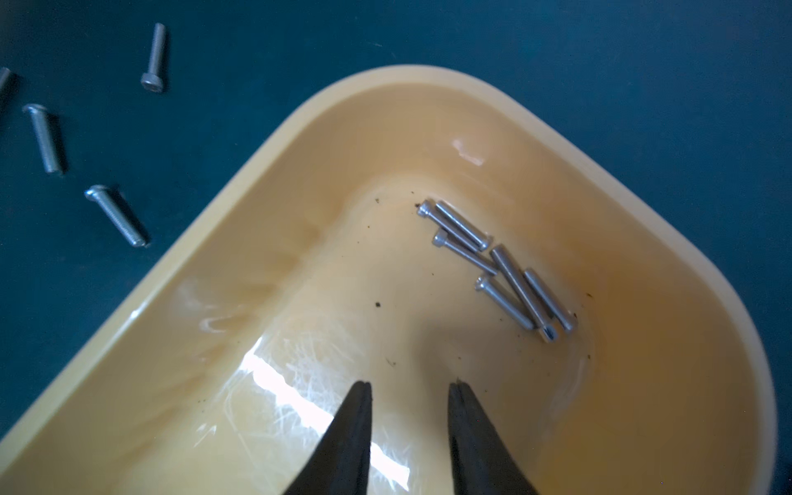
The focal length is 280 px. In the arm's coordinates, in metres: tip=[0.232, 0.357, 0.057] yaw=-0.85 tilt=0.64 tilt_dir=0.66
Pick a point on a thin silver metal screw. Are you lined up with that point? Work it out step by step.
Thin silver metal screw: at (441, 239)
Spot straight below the gripper: (395, 370)
Offset right in the image ≈ 0.023 m
Offset up in the image ≈ 0.061 m
Image right, in the arm's axes = (cos(yaw), sin(yaw)) = (cos(-0.85), sin(-0.85)) = (0.660, -0.751)
Image up, in the arm's axes = (-sin(yaw), cos(yaw)) = (0.751, 0.660)
Move = offset right · image right + offset up · image up = 0.023 · (0.660, -0.751) + 0.061 · (0.751, 0.660) = (0.061, 0.023) m
New position = tip + move = (0.232, 0.357) + (0.061, 0.023) = (0.293, 0.380) m
Length of the move = √(0.061² + 0.023²) = 0.065 m
Lined up (within 0.02 m)? 0.065 ≥ 0.02, so no
